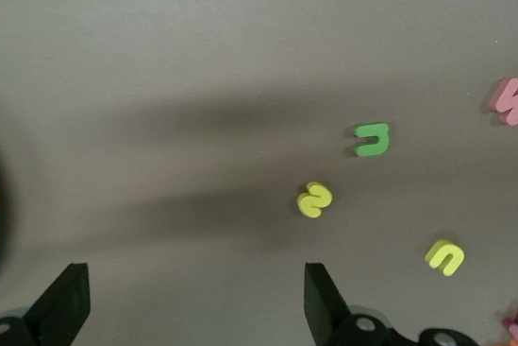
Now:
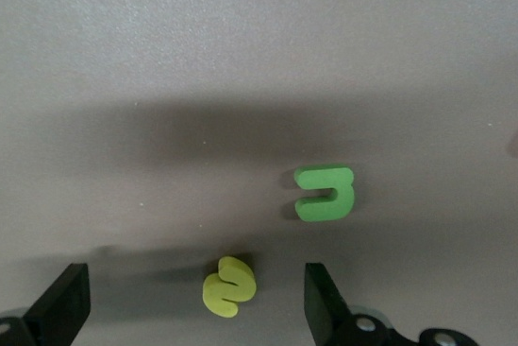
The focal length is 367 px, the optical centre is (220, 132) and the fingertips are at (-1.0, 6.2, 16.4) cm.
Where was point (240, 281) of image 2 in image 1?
[321, 194]
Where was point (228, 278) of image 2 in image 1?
[314, 193]
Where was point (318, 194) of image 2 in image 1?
[367, 140]
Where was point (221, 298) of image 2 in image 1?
[309, 205]
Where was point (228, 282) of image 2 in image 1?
[314, 195]
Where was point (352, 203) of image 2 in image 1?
[388, 144]
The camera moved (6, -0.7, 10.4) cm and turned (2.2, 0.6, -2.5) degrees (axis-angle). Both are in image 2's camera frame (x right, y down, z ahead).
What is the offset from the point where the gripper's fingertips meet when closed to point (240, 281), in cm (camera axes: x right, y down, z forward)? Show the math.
In image 1: (321, 194)
Lens distortion: small
Corrected for the turn = (321, 194) rotated by (-2.2, -0.6, 2.5) degrees = (314, 213)
Parallax in x = 314 - 240 = 74 px
Pixels from centre = 314 - 220 = 94 px
Depth = (focal length · move right - pixels from centre · move ahead) / parallax = (367 · 6 - 94 · 10.4) / 74 = (2202 - 977.6) / 74 = 1224.4 / 74 = 16.5 cm
Right of the camera = (x - centre x) · depth / focal length = (240 - 220) · 16.5 / 367 = 0.9 cm
Down from the camera = (y - centre y) · depth / focal length = (281 - 132) · 16.5 / 367 = 6.7 cm
Offset = (right, down, depth) - fingertips = (0.9, 6.7, 16.5) - (-1.0, 6.2, 16.4) = (1.9, 0.5, 0.1) cm
If I closed now, would that point be between the fingertips? yes
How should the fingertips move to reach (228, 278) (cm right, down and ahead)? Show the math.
In image 1: (314, 193)
Lens distortion: small
Corrected for the turn = (314, 193) rotated by (-2.2, -0.6, 2.5) degrees = (308, 211)
Parallax in x = 308 - 228 = 80 px
Pixels from centre = 308 - 220 = 88 px
Depth = (focal length · move right - pixels from centre · move ahead) / parallax = (367 · 6 - 88 · 10.4) / 80 = (2202 - 915.2) / 80 = 1286.8 / 80 = 16.1 cm
Right of the camera = (x - centre x) · depth / focal length = (228 - 220) · 16.1 / 367 = 0.4 cm
Down from the camera = (y - centre y) · depth / focal length = (278 - 132) · 16.1 / 367 = 6.4 cm
Offset = (right, down, depth) - fingertips = (0.4, 6.4, 16.1) - (-1.0, 6.2, 16.4) = (1.4, 0.2, -0.3) cm
If I closed now, would that point be between the fingertips? yes
